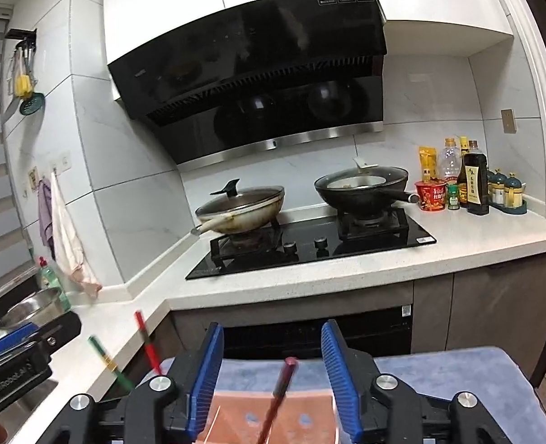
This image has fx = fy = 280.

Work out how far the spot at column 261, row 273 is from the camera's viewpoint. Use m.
About 0.761 m

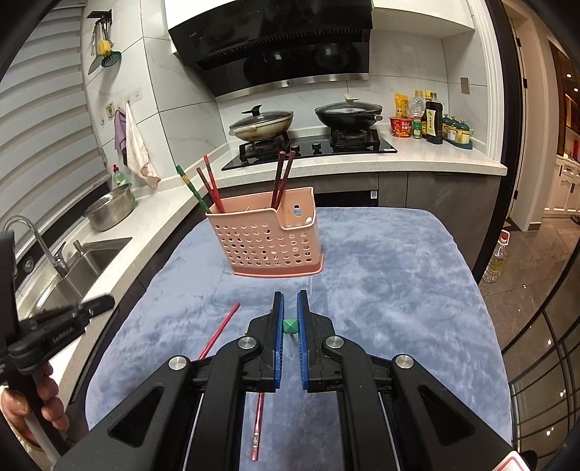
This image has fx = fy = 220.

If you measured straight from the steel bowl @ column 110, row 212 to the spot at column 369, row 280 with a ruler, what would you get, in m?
About 0.932 m

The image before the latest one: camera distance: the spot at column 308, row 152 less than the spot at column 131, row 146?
No

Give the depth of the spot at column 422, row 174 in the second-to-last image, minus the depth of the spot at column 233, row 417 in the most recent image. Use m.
1.026 m

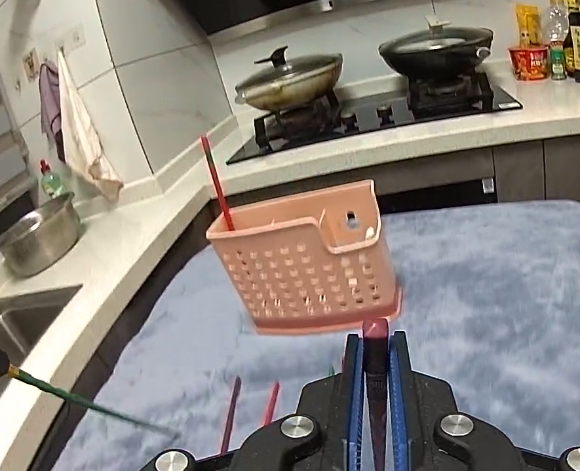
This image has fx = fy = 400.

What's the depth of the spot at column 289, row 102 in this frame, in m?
About 1.059 m

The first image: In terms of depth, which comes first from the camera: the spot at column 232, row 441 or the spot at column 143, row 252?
The spot at column 232, row 441

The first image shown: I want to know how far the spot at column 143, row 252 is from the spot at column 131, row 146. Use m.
About 0.390 m

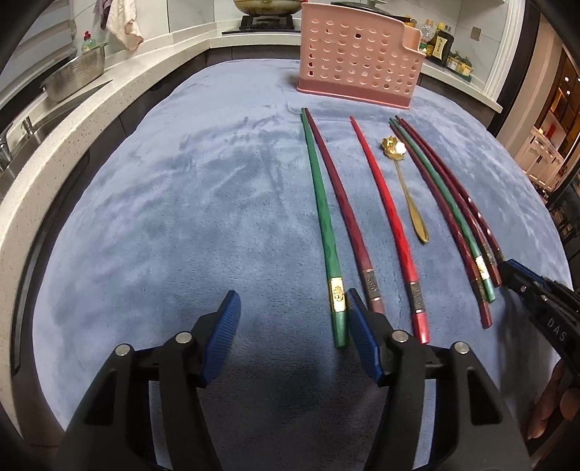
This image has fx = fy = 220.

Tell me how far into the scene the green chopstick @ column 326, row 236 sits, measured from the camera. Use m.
About 0.139 m

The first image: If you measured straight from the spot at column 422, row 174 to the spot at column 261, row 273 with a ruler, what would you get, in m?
About 0.820 m

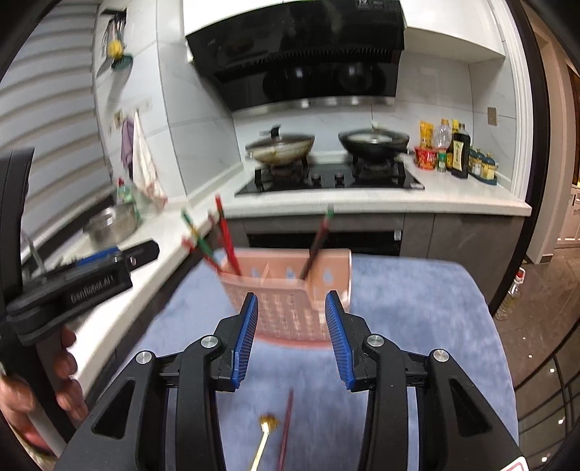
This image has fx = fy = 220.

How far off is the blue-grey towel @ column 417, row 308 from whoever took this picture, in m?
About 0.351 m

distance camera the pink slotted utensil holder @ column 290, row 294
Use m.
About 0.277 m

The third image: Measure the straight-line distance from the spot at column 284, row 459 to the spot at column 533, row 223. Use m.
About 0.545 m

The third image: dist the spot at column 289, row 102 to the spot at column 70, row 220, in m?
About 0.653 m

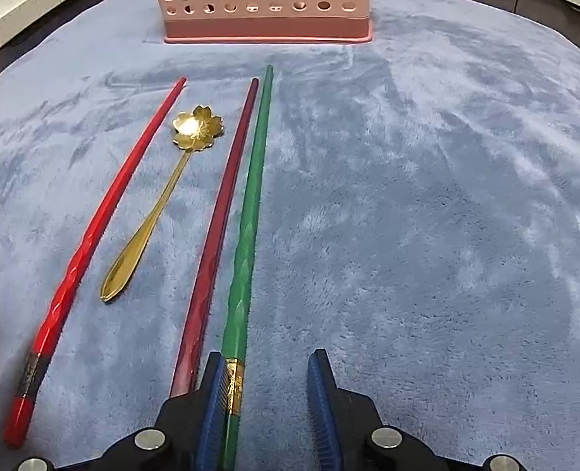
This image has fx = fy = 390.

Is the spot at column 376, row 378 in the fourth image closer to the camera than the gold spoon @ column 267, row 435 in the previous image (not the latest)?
Yes

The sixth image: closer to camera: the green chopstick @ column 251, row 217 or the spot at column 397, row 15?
The green chopstick @ column 251, row 217

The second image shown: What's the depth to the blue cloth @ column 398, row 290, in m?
About 0.326 m

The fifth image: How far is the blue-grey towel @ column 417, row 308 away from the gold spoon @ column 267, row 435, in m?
About 0.324 m

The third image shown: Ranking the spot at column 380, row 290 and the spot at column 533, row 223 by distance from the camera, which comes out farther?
The spot at column 533, row 223

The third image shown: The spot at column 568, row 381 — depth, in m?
About 0.267 m

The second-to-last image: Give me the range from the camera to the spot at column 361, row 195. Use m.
About 0.725 m

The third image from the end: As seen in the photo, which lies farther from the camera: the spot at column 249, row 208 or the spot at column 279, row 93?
The spot at column 279, row 93

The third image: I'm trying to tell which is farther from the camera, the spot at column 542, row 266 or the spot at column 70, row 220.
The spot at column 70, row 220

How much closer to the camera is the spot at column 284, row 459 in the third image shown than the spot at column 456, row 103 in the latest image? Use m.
0.154 m

